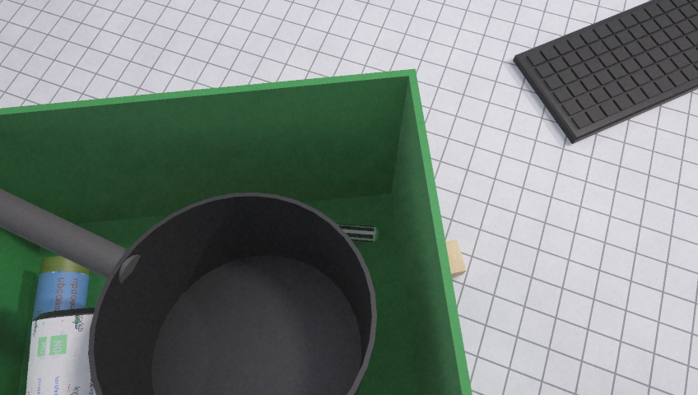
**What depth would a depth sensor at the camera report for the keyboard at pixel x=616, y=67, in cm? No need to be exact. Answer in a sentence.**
I'd say 56 cm.

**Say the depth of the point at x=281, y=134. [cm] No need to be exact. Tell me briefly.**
About 38 cm from the camera.

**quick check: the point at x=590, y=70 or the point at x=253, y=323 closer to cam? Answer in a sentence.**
The point at x=253, y=323 is the nearer one.

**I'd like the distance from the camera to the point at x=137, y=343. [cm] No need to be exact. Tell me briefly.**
33 cm or so.

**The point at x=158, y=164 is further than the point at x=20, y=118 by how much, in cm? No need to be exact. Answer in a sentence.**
I'd say 8 cm.

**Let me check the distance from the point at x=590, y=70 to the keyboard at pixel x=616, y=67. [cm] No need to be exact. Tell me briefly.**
Around 3 cm.

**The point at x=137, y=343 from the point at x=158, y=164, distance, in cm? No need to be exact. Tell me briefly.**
15 cm

